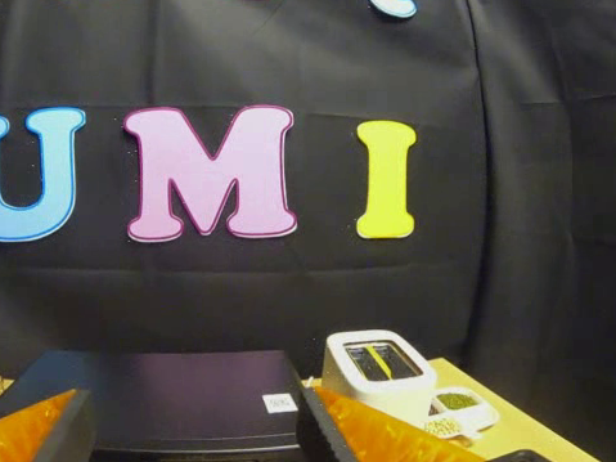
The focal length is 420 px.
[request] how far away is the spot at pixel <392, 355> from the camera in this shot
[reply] 57.6 centimeters
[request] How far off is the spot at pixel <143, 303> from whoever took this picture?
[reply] 79.7 centimeters
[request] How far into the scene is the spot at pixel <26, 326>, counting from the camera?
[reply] 70.7 centimeters
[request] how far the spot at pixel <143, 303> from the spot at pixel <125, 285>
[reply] 5.7 centimeters
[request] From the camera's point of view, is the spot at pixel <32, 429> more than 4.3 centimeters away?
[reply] yes
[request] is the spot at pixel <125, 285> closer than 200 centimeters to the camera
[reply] yes
